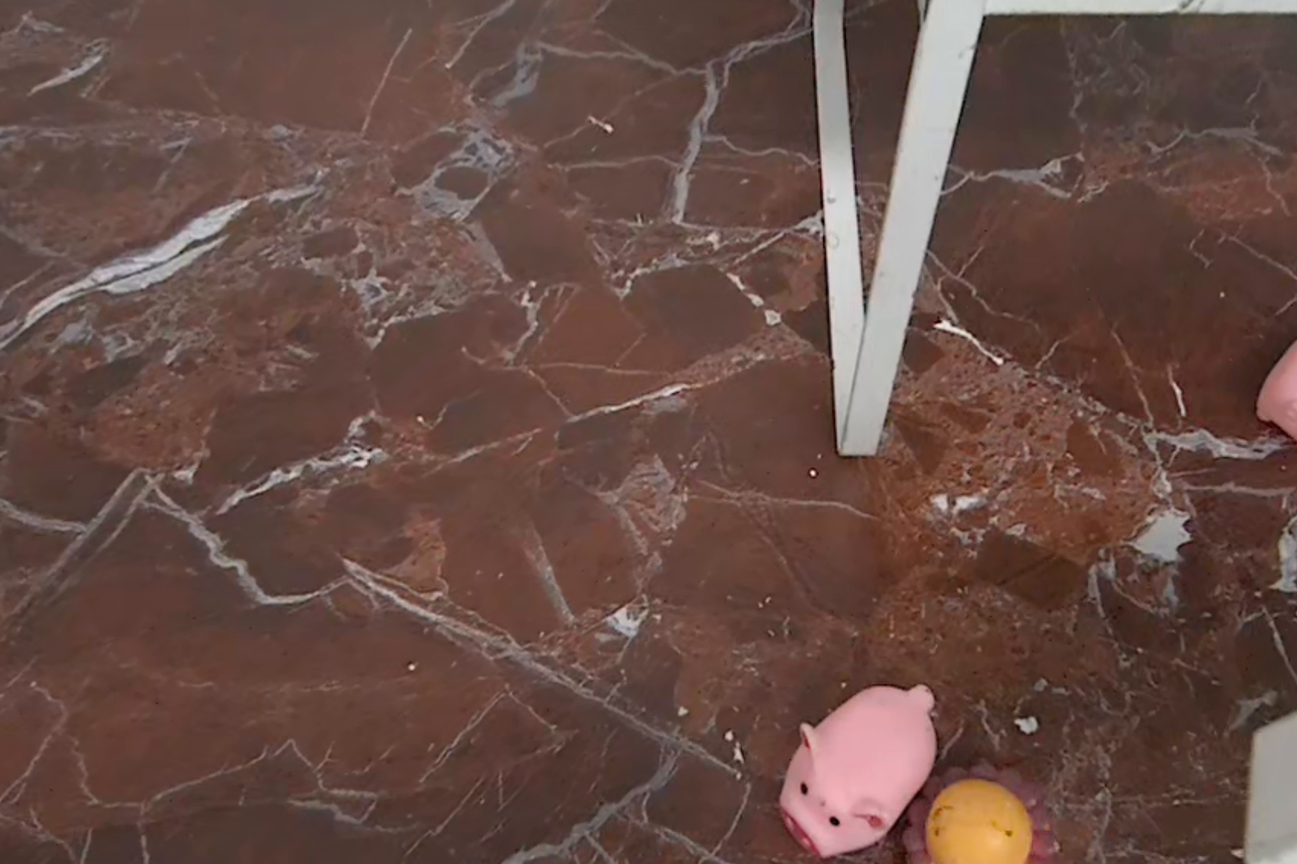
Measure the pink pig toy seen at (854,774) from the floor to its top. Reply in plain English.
In this pose, the height of the pink pig toy seen at (854,774) is 27 millimetres.
